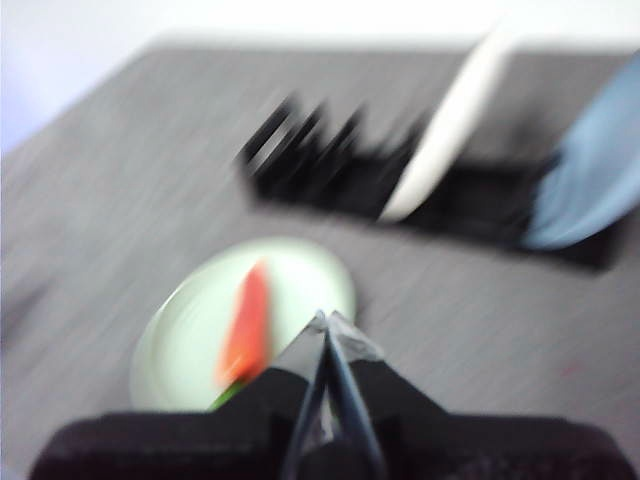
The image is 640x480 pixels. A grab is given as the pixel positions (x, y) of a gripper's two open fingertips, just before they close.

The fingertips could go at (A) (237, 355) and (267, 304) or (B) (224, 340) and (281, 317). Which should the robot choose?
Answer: B

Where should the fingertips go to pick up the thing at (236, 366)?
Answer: [[231, 292], [286, 309]]

